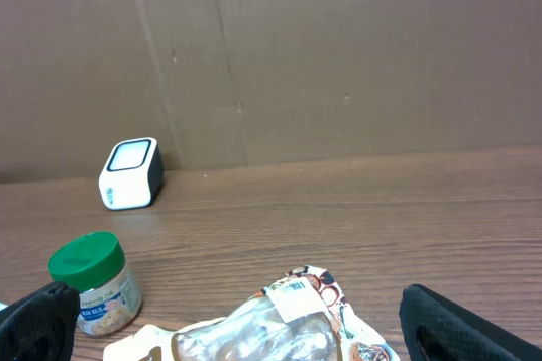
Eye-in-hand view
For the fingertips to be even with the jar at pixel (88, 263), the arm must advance 16.7 cm.
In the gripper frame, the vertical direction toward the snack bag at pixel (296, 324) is down.
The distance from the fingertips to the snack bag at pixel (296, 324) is 19.0 cm.
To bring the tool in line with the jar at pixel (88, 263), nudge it left.
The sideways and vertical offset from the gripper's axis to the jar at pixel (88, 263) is 14.5 cm left and 12.3 cm down.
